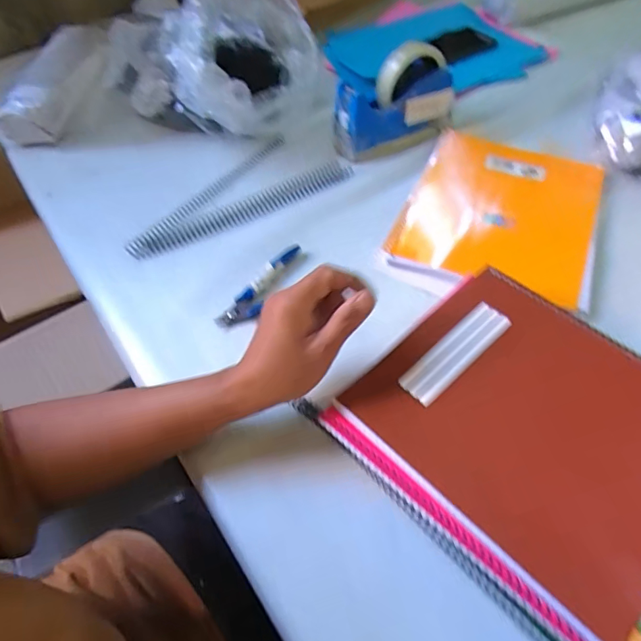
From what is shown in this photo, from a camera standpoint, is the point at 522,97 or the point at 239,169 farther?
the point at 522,97

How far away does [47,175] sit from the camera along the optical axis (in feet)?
2.036

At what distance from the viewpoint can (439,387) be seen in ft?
1.149

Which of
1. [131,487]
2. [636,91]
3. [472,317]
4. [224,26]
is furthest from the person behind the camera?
[224,26]

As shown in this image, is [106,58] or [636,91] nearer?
[636,91]

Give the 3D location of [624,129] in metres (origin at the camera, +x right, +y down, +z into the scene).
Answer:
(0.352, -0.221, 0.530)

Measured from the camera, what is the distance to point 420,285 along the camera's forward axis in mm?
474

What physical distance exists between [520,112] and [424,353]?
485 millimetres

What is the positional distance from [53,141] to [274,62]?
337mm

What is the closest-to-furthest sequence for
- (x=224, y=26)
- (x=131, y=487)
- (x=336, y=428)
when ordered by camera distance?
(x=336, y=428) → (x=131, y=487) → (x=224, y=26)

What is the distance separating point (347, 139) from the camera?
1.953 ft

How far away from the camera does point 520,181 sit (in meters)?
0.562

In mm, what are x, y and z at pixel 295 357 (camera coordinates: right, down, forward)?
(-17, 26, 323)

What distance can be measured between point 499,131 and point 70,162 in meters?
0.604

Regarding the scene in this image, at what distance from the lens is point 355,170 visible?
0.594 meters

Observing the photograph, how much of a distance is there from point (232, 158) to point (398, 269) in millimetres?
291

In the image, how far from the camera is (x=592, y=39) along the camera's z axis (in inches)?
34.64

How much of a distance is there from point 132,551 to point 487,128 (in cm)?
67.7

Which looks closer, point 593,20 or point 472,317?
point 472,317

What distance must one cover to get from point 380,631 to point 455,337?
218 millimetres

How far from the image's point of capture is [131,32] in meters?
0.623

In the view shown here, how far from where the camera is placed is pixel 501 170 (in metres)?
0.569

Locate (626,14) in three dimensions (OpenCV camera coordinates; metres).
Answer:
(0.572, -0.572, 0.856)
